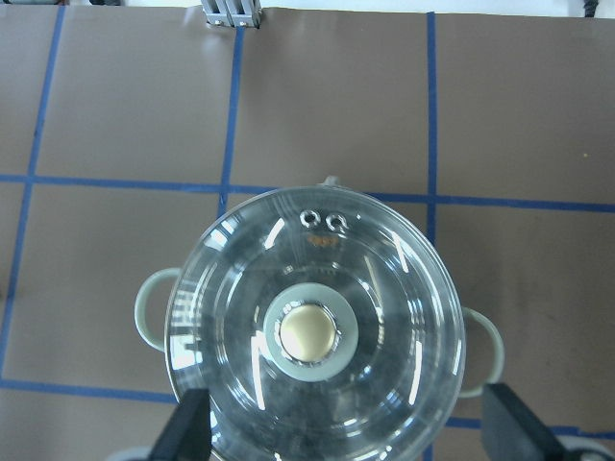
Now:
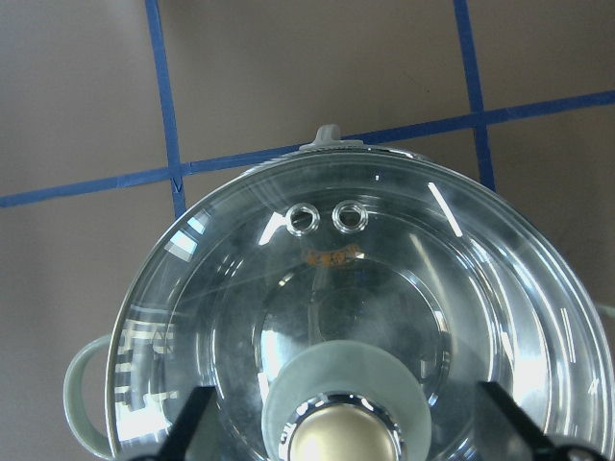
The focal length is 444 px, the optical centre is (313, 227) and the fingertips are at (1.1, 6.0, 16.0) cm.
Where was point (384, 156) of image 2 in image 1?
[364, 196]
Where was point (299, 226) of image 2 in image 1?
[307, 220]
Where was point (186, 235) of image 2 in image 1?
[237, 216]
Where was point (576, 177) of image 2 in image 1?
[487, 250]
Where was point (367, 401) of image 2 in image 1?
[327, 308]
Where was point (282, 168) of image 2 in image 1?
[303, 190]
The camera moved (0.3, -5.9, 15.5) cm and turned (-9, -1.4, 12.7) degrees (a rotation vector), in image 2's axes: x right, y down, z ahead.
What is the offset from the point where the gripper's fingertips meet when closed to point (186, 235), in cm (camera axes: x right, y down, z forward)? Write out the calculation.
Same point in image 1: (237, 216)
Lens distortion: small
Corrected for the turn = (237, 216) rotated by (9, 1.4, -12.7) degrees = (239, 162)
Parallax in y = 162 − 235 = -73 px
Pixels from centre = 162 − 227 = -65 px
Depth = (focal length × move down − pixels from centre × move ahead) / parallax = (444 × (-5.9) − (-65) × 15.5) / (-73) = (-2619.6 − (-1007.5)) / (-73) = -1612.1 / (-73) = 22.1 cm
Right of the camera = (x − centre x) × depth / focal length = (186 − 313) × 22.1 / 444 = -6.3 cm
Down from the camera = (y − centre y) × depth / focal length = (235 − 227) × 22.1 / 444 = 0.4 cm
From the fingertips = (right, down, depth) − fingertips = (-6.3, 0.4, 22.1) − (1.1, 6.0, 16.0) = (-7.4, -5.6, 6.1) cm
Between the fingers? no
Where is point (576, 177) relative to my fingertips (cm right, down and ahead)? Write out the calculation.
Same point in image 1: (487, 250)
Lens distortion: small
Corrected for the turn = (487, 250) rotated by (9, 1.4, -12.7) degrees = (495, 139)
Parallax in x = 495 − 576 = -81 px
Pixels from centre = 495 − 313 = 182 px
Depth = (focal length × move right − pixels from centre × move ahead) / parallax = (444 × 0.3 − 182 × 15.5) / (-81) = (133.2 − 2821) / (-81) = -2687.8 / (-81) = 33.2 cm
Right of the camera = (x − centre x) × depth / focal length = (576 − 313) × 33.2 / 444 = 19.7 cm
Down from the camera = (y − centre y) × depth / focal length = (177 − 227) × 33.2 / 444 = -3.7 cm
From the fingertips = (right, down, depth) − fingertips = (19.7, -3.7, 33.2) − (1.1, 6.0, 16.0) = (18.6, -9.7, 17.2) cm
Between the fingers? no
